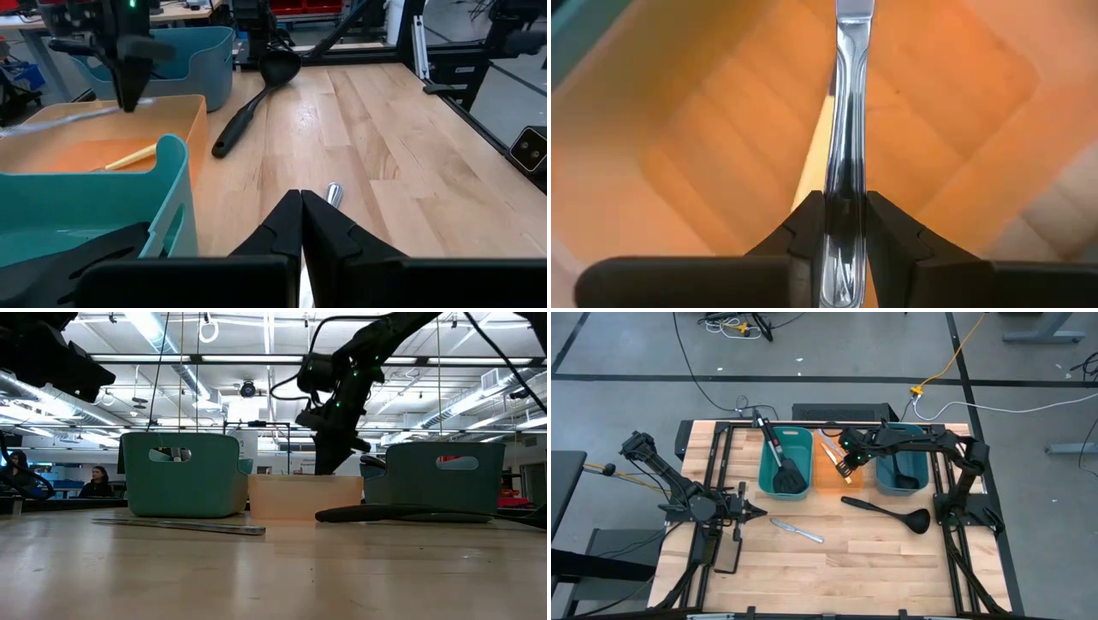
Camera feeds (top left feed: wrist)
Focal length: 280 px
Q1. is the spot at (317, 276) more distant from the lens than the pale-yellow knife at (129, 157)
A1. no

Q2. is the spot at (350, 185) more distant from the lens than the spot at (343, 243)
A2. yes

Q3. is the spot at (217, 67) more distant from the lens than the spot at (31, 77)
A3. no

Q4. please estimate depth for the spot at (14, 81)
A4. 266.2 centimeters

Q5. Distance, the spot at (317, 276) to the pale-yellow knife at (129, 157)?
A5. 40.1 centimeters

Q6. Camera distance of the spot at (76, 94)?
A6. 280.9 centimeters

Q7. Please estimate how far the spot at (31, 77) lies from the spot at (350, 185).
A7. 370.6 centimeters

